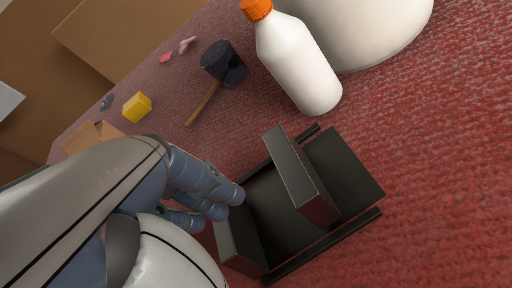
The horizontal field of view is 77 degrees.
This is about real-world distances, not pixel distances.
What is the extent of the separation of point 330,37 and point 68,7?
6.260 ft

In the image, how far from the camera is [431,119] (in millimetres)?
351

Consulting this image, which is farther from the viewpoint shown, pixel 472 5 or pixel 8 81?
pixel 8 81

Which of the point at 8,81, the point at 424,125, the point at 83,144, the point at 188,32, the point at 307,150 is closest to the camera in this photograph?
the point at 424,125

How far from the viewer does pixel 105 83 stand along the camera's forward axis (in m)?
2.126

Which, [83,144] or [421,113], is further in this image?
[83,144]

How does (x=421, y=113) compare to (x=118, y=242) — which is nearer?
(x=118, y=242)

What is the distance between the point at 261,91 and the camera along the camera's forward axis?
0.565 meters

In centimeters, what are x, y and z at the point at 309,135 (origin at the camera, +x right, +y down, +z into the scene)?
(7.3, -1.2, 43.7)

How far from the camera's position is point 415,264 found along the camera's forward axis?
0.285 meters

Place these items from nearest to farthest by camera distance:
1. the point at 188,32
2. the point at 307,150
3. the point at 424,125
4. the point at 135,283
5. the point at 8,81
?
the point at 135,283
the point at 424,125
the point at 307,150
the point at 188,32
the point at 8,81

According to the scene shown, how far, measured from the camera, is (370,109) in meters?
0.406

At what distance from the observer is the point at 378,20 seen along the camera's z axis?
0.392 meters

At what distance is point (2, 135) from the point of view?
7.068 ft

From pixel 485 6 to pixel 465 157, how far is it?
21.2cm

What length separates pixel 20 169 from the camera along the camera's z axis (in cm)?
221.4

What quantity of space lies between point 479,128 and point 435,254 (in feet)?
0.438

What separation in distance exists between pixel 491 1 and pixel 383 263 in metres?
0.341

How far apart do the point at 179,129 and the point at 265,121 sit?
0.226 meters

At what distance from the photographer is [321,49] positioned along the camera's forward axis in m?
0.442

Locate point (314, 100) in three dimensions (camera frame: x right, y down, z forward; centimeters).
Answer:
(7.7, -5.7, 42.5)

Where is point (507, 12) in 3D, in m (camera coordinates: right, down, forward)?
(0.288, -0.151, 0.368)

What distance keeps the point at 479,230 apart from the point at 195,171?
0.256 m
